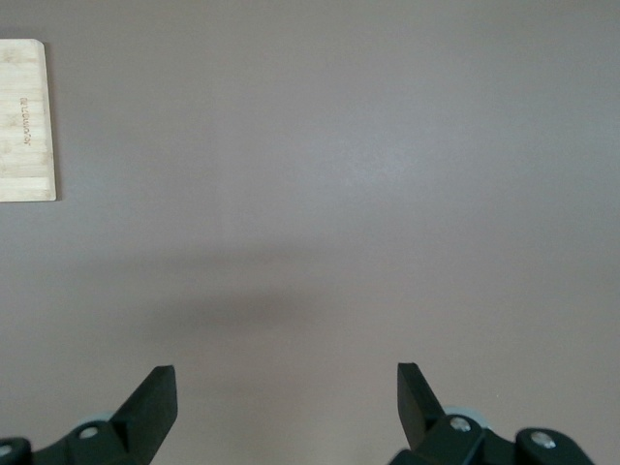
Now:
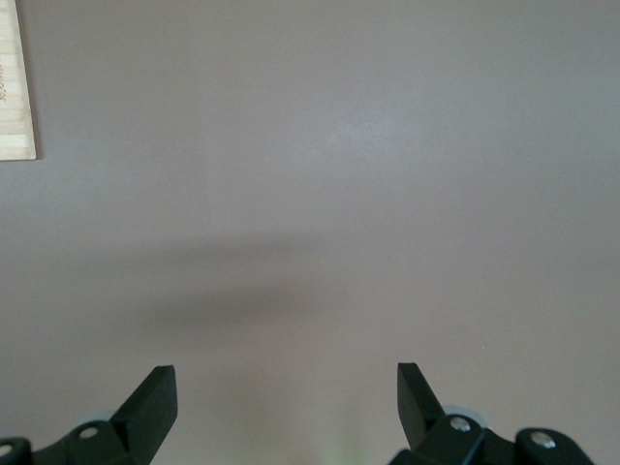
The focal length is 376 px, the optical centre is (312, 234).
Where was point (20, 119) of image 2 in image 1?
[43, 163]
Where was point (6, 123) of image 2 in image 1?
[29, 166]
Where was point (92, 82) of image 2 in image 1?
[113, 127]
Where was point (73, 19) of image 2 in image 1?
[97, 68]
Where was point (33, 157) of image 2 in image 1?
[53, 198]
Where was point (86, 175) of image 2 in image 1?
[104, 217]
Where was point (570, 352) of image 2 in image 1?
[588, 401]
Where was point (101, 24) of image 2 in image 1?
[124, 73]
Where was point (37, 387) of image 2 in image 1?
[45, 426]
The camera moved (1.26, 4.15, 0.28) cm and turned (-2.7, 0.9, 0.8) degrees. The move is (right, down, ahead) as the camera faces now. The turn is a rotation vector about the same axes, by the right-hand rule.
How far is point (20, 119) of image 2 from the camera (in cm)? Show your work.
Same point in image 1: (43, 163)
Lens distortion: small
Without the rotation = (43, 163) rotated by (2.7, -0.9, -0.8) degrees = (30, 147)
Shift in y = 147 - 119 = 28 px
Pixels from centre = 147 - 234 = -87 px
Depth = (focal length · move down - pixels from centre · move ahead) / shift = (376 · 4.15 - (-87) · 0.28) / 28 = (1560.4 - (-24.36)) / 28 = 1584.76 / 28 = 56.6 cm
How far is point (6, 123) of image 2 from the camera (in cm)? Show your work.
Same point in image 1: (29, 166)
Lens distortion: small
Without the rotation = (29, 166) rotated by (2.7, -0.9, -0.8) degrees = (16, 151)
Shift in y = 151 - 123 = 28 px
Pixels from centre = 151 - 234 = -83 px
Depth = (focal length · move down - pixels from centre · move ahead) / shift = (376 · 4.15 - (-83) · 0.28) / 28 = (1560.4 - (-23.24)) / 28 = 1583.64 / 28 = 56.6 cm
